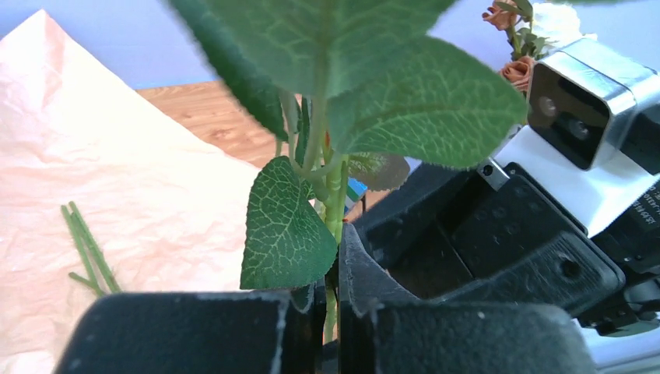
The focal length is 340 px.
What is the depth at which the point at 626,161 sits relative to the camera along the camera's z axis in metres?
0.144

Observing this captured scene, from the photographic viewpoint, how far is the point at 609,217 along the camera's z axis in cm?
15.1

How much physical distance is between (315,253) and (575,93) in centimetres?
12.4

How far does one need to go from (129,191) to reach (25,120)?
6.24 inches

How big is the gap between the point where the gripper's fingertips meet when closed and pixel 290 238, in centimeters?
5.9

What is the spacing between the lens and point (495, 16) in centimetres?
44.1

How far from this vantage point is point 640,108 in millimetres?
123

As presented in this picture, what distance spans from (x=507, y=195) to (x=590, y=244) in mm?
38

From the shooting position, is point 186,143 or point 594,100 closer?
point 594,100

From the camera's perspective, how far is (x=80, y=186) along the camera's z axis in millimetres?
479

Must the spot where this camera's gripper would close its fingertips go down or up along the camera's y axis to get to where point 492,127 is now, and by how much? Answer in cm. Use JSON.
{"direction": "up", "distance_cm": 3.2}

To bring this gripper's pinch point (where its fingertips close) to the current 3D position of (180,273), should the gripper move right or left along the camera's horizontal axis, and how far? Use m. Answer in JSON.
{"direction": "left", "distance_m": 0.215}

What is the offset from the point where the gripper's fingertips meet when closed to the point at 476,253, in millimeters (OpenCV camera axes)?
(71, 14, 17)

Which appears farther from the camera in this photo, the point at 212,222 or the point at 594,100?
the point at 212,222

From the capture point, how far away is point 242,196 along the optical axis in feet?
1.937

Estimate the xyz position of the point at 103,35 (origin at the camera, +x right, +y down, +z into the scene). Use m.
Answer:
(-0.374, -0.249, 0.535)

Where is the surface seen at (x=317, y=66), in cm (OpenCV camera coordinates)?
(-0.4, -2.5, 6.7)

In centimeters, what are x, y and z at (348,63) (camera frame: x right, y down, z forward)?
(0.2, -2.5, 6.7)

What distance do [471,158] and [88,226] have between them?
526mm

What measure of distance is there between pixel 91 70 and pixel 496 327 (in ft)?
2.116

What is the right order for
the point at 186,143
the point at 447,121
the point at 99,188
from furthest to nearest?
the point at 186,143 > the point at 99,188 > the point at 447,121

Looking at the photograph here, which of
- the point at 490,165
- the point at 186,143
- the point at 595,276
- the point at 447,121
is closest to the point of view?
the point at 447,121

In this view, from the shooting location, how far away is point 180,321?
3.2cm

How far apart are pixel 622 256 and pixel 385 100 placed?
0.181 metres

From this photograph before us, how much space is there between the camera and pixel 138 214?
49.3 cm

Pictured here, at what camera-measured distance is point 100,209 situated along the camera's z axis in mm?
473

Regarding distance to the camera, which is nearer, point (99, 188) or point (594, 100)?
point (594, 100)
